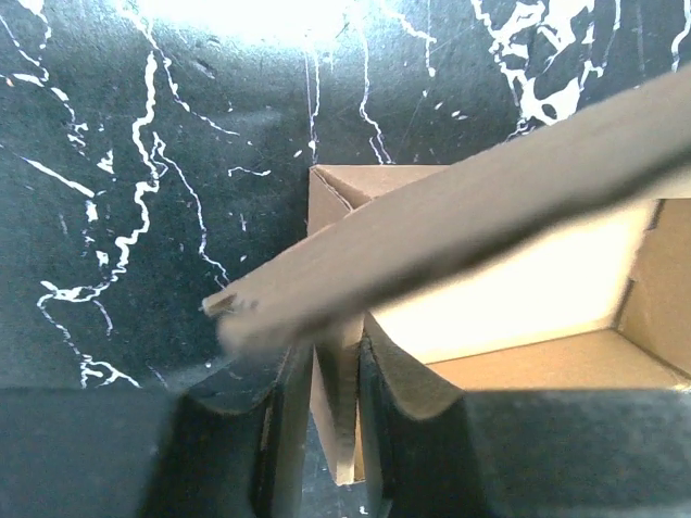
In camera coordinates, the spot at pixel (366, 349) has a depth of 10.2 cm.
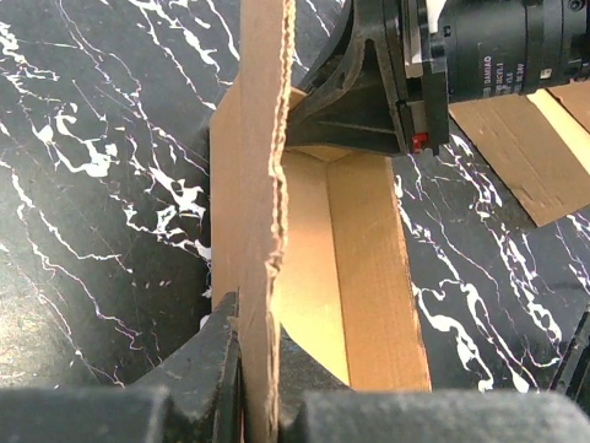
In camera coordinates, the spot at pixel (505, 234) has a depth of 44.3 cm.
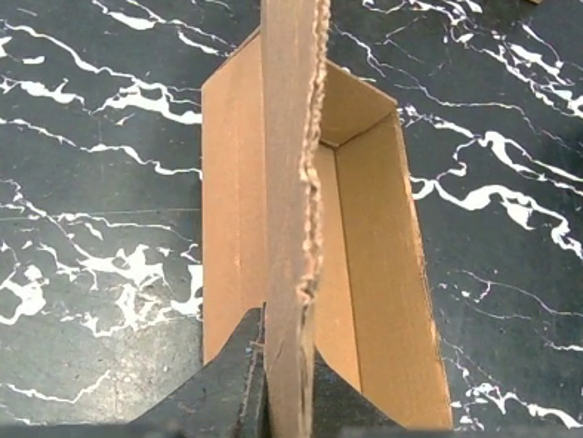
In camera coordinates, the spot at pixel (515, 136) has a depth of 38.2 cm.
